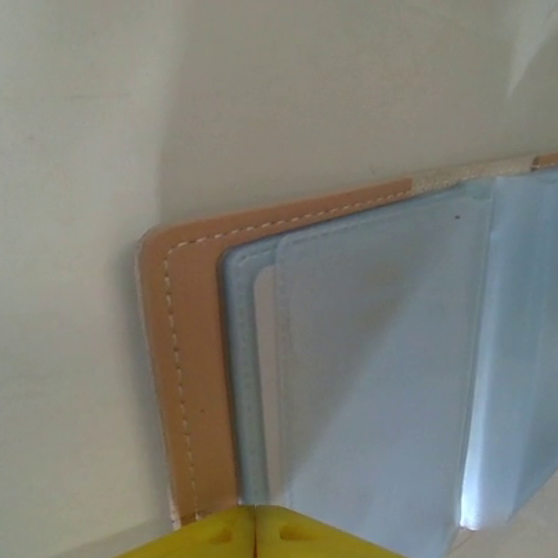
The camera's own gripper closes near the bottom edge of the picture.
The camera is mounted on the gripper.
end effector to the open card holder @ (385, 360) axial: 2.3 cm
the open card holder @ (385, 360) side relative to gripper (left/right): right
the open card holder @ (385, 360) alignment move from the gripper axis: right: 2.5 cm; up: 2.2 cm
